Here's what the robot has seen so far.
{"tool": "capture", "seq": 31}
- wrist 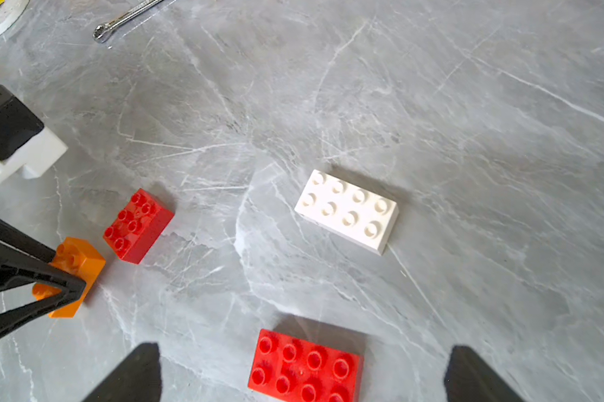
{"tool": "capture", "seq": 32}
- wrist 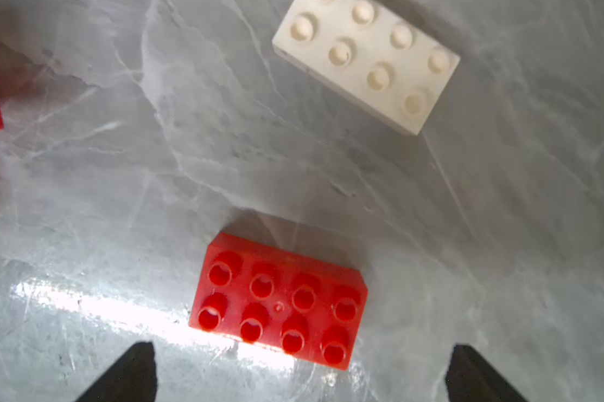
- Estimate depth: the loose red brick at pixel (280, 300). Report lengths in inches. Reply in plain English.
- The camera is separated from the loose red brick at pixel (280, 300) by 6 in.
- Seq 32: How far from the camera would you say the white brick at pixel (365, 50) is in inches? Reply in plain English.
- The camera is separated from the white brick at pixel (365, 50) by 5 in.
